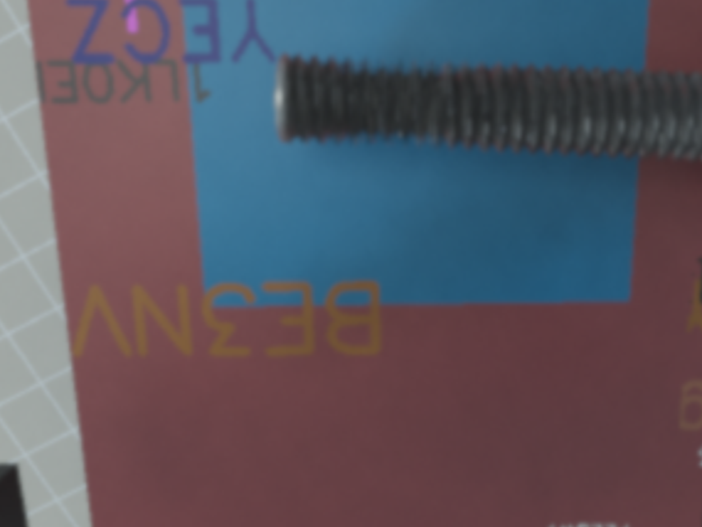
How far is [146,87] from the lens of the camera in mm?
118

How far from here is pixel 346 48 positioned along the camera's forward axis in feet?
0.378

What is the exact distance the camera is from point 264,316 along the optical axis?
12.5 centimetres

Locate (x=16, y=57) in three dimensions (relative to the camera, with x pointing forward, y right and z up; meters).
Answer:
(0.145, -0.060, 0.037)

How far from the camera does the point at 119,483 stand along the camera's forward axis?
0.133 meters

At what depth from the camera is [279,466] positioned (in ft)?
0.429

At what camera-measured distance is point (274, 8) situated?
115 mm

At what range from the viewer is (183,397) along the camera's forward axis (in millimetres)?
129

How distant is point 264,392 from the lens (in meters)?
0.128

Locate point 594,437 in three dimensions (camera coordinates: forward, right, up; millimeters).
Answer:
(126, 41, -29)
